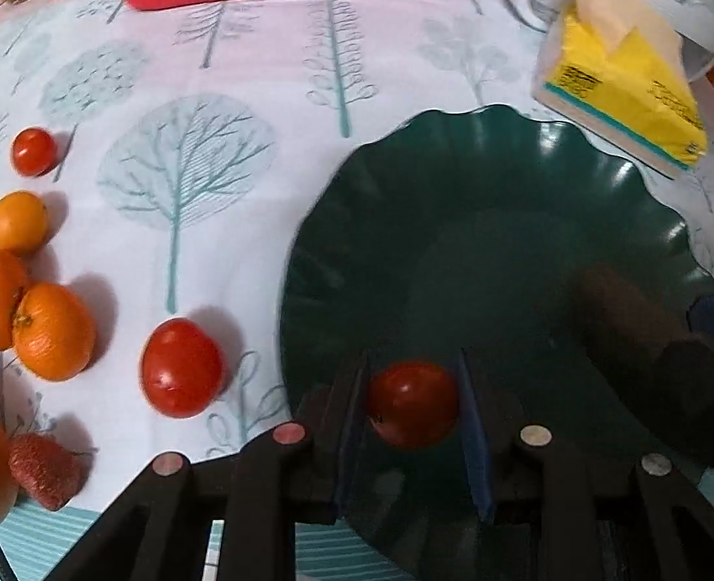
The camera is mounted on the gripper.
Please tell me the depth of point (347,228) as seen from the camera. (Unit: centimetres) 16.2 cm from the camera.
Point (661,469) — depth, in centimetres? It's about 5.8 cm away.
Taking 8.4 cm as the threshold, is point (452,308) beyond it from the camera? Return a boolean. true
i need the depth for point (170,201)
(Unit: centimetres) Point (170,201) sits about 17.9 cm away.
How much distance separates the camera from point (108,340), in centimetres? Depth: 15.3 cm.
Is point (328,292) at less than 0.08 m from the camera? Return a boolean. false
